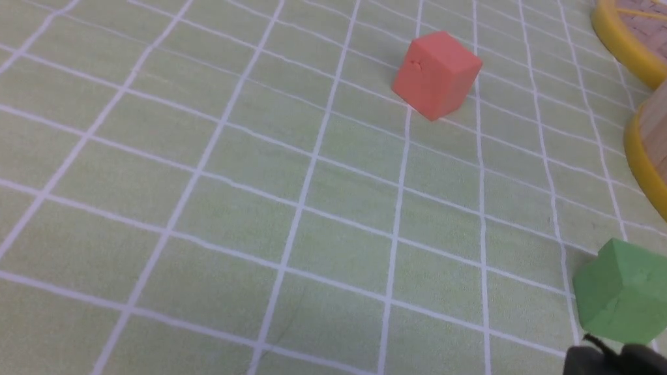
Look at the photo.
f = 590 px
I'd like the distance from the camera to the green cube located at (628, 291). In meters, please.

Close to 0.273 meters.

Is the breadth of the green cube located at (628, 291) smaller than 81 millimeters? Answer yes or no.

Yes.

